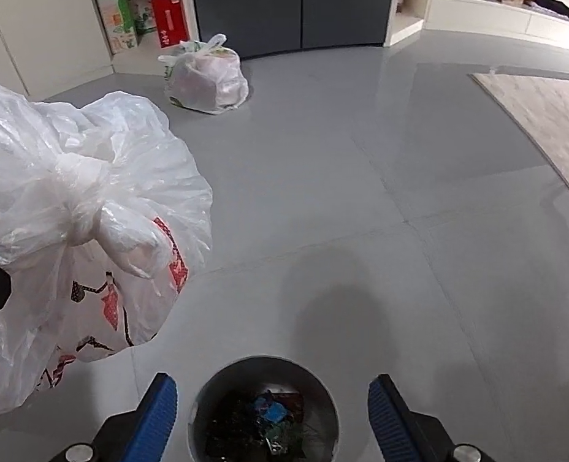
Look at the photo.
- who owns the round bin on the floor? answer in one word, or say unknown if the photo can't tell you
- unknown
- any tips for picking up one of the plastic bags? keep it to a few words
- grip it by the knot, gently
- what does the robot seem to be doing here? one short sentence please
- it seems to be handling tied-up plastic bags, maybe clearing away trash.
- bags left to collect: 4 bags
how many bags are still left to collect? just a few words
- 4 bags left
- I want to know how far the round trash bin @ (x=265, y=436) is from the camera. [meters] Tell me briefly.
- Roughly 0.638 m.
